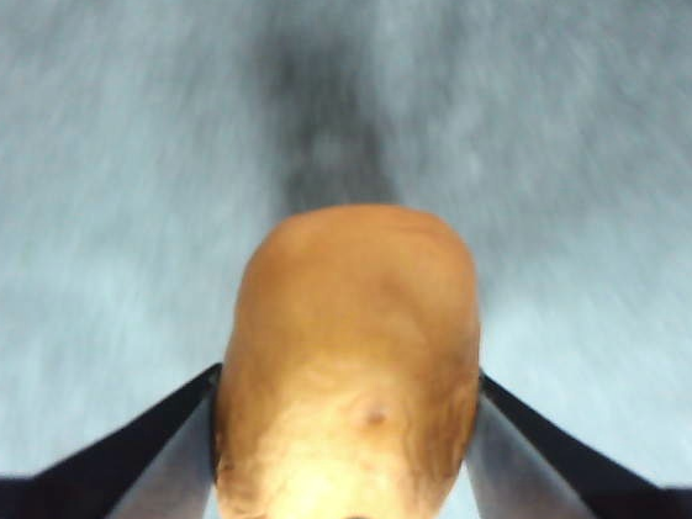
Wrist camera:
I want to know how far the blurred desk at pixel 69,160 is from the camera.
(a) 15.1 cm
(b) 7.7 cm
a
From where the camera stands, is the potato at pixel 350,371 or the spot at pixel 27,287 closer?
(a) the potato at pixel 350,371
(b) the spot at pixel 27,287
a
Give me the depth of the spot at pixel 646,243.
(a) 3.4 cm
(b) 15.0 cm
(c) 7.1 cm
b
